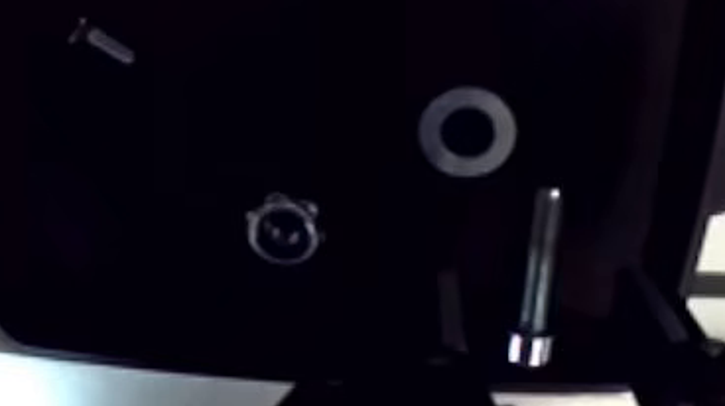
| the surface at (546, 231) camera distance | 7 inches. |
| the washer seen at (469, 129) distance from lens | 7 inches. |
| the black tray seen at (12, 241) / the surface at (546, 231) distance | 6 inches. |
